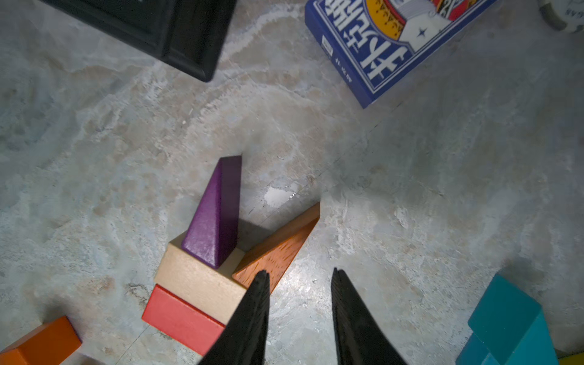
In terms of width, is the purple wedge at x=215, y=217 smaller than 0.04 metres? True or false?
True
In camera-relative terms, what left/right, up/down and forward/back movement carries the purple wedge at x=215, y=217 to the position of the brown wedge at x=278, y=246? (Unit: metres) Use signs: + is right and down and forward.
[+0.038, +0.016, +0.000]
